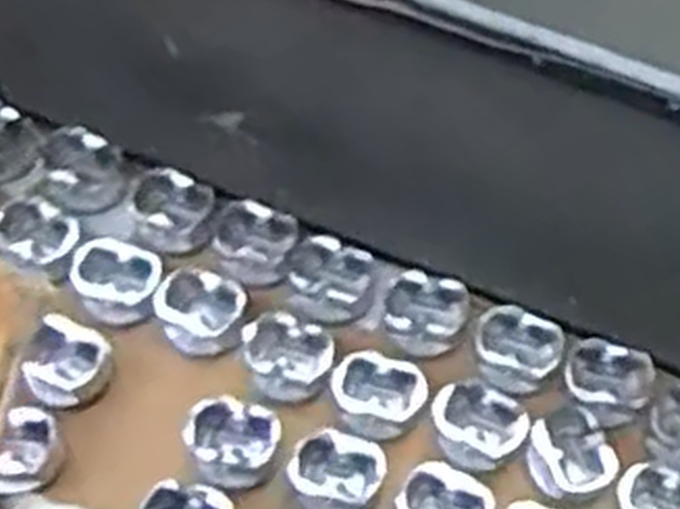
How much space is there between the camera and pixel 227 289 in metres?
1.40

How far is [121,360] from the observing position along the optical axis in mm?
1405

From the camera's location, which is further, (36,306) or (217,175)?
(217,175)

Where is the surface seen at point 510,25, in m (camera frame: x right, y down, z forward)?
(0.142, -0.190, 0.988)

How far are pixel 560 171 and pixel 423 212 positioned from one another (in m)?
0.19

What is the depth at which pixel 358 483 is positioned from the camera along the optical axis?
1283 mm

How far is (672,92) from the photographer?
3.177 ft

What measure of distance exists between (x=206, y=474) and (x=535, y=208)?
1.493 feet

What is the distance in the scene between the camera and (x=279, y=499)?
1.31 meters

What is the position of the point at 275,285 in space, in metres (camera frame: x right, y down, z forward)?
(-0.074, 0.037, 1.405)

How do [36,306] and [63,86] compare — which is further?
[63,86]

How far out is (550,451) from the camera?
129.2 cm

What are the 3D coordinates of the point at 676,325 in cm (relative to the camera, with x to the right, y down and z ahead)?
(37.4, 7.8, 130.0)

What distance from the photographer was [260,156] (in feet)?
4.67

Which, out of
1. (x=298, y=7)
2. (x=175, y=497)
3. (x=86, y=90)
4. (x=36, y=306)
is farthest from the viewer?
(x=86, y=90)

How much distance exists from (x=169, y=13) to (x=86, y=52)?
0.17 m

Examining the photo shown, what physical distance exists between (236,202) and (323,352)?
0.23m

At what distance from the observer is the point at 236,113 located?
1376 mm

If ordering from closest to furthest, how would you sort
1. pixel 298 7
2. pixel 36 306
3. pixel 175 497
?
pixel 36 306
pixel 298 7
pixel 175 497

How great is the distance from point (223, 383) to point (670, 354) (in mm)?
506

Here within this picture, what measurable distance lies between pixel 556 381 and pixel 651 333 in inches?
4.75

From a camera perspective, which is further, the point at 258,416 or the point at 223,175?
the point at 223,175

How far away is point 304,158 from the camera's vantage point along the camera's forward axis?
1.39m
